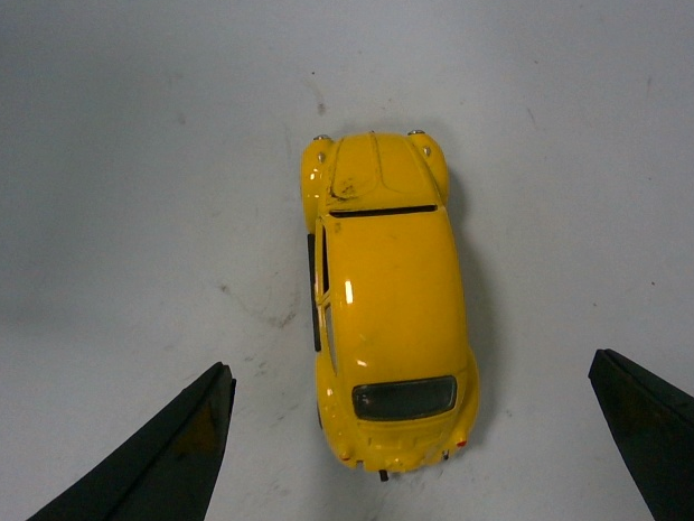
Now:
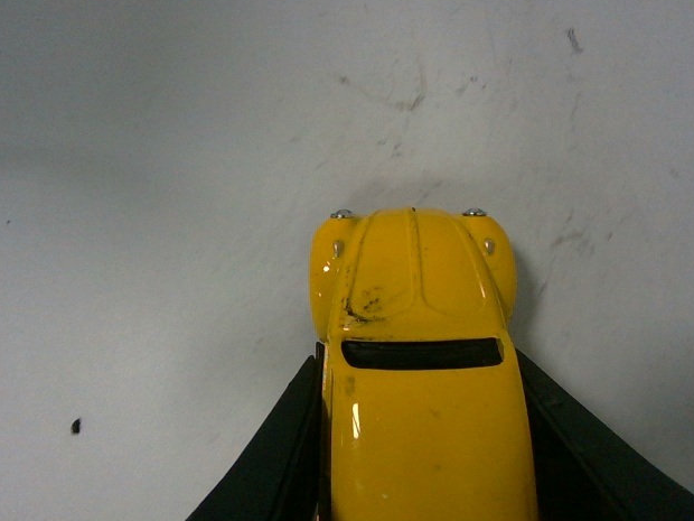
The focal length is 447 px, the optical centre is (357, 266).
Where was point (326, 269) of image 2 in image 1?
moved
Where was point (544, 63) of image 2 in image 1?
hidden
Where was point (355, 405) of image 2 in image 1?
moved
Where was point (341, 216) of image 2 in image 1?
moved
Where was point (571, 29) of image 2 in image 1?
hidden
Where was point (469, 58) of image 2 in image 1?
hidden
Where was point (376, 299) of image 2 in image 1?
moved
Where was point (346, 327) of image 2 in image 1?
moved
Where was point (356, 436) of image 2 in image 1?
moved
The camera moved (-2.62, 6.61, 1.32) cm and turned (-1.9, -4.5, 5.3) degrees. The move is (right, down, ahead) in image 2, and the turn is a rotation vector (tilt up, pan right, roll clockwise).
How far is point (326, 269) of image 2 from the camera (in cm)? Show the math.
In image 1: it moved, so can't triangulate
Estimated depth ≈ 9.8 cm
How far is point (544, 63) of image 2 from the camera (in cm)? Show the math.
In image 1: hidden, so can't triangulate
Estimated depth ≈ 14.3 cm
